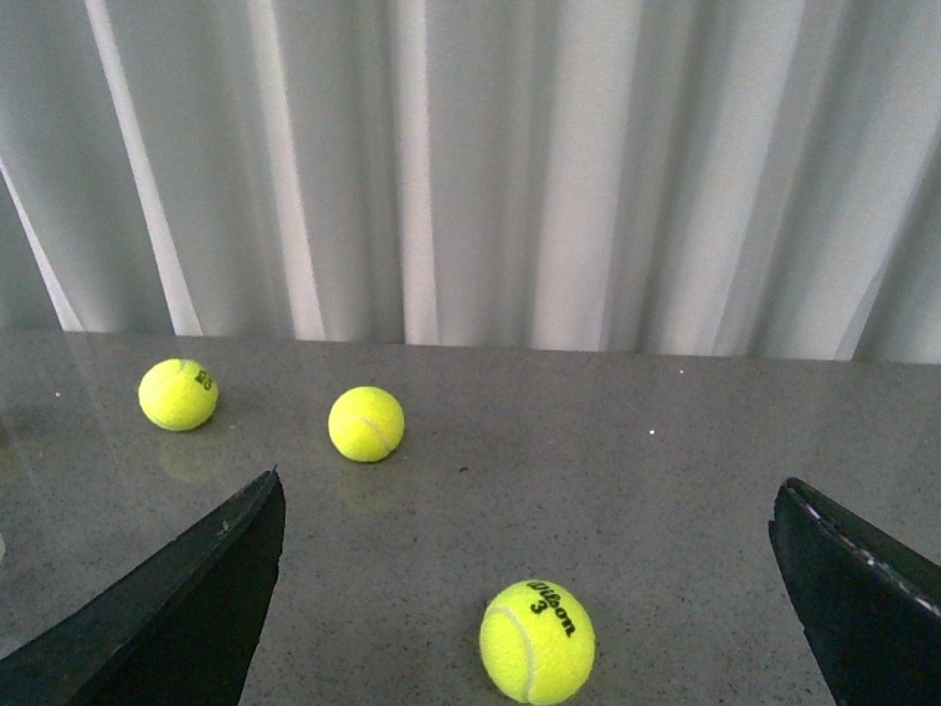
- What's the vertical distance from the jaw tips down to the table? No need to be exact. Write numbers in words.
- Two hundred seventy-nine millimetres.
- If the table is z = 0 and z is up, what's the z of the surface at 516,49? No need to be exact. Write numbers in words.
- Three hundred thirty-one millimetres.
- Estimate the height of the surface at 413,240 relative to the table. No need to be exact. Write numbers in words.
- One hundred thirty-three millimetres.
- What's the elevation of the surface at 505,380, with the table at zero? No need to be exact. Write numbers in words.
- Zero millimetres.
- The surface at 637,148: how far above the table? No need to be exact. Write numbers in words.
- Two hundred forty-one millimetres.
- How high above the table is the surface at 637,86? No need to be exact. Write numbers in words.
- Three hundred two millimetres.
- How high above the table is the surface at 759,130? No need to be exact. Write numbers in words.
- Two hundred sixty-five millimetres.
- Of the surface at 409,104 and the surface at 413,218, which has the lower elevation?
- The surface at 413,218.
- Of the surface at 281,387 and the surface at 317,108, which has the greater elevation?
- The surface at 317,108.
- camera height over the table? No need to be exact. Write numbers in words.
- Three hundred forty-eight millimetres.
